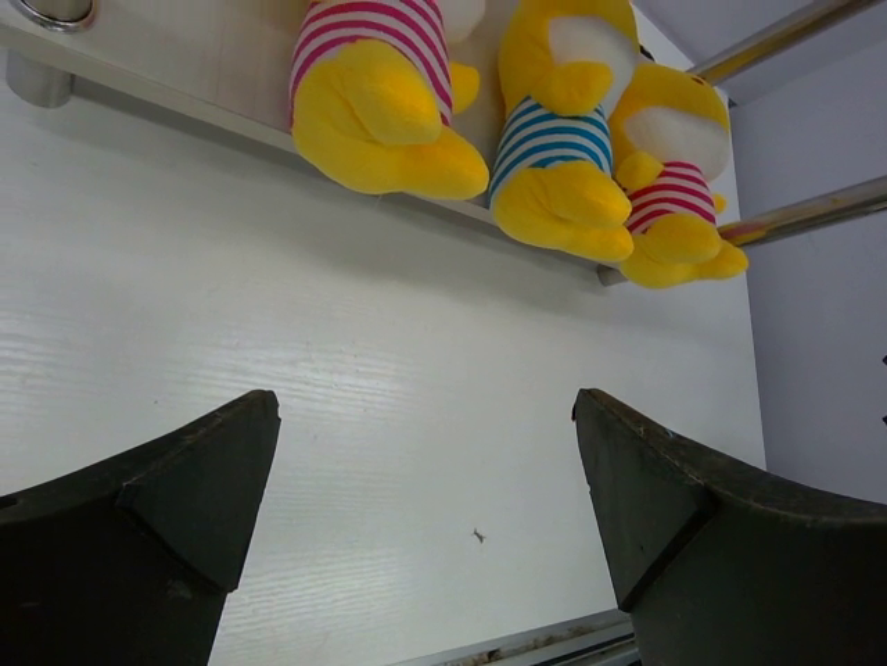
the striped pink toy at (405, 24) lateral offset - Left: 12 mm
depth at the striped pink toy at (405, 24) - 231 mm
